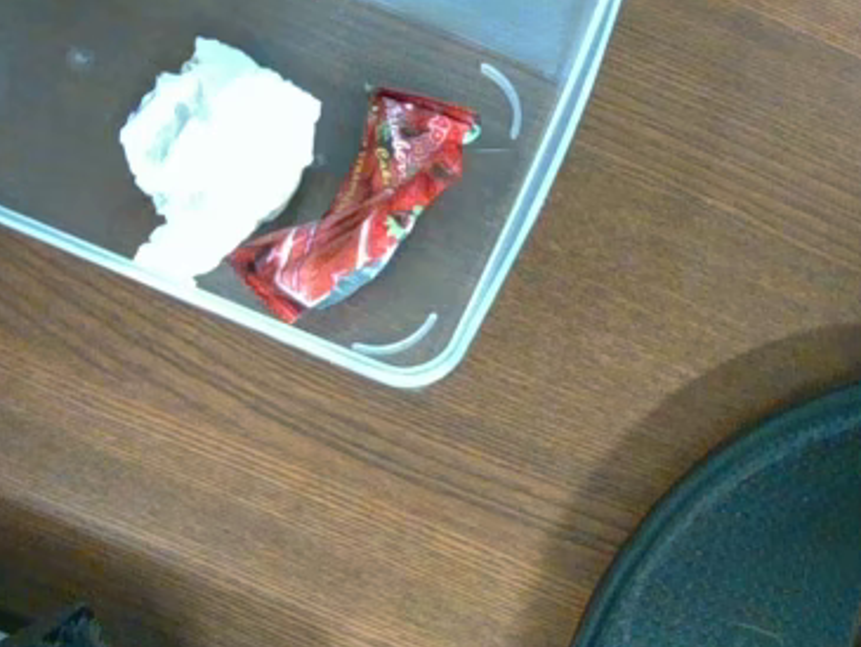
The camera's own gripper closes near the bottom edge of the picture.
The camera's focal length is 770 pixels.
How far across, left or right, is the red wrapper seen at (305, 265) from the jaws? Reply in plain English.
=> Centering the tool tip on the red wrapper calls for a sideways translation of 6.9 cm left.
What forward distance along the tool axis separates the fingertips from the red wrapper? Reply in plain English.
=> Along the tool axis, the red wrapper sits beyond the tool tip by 21.4 cm.
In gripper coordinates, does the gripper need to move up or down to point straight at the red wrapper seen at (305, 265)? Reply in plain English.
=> In gripper coordinates, the vertical direction toward the red wrapper seen at (305, 265) is down.
